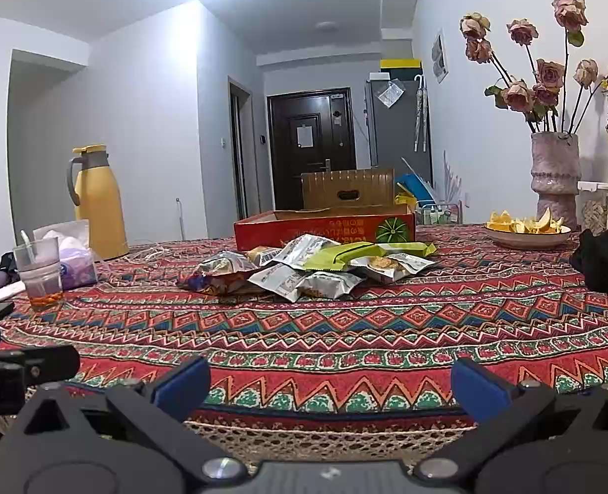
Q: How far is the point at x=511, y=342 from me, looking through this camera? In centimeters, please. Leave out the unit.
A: 25.7
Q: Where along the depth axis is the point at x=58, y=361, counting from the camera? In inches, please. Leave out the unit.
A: 6.0
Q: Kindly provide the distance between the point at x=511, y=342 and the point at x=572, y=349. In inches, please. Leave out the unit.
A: 2.1
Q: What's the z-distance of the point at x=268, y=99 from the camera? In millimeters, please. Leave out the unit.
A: 4946
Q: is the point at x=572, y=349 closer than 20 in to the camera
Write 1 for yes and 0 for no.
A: 1
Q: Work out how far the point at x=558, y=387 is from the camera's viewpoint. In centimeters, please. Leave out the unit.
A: 18.6
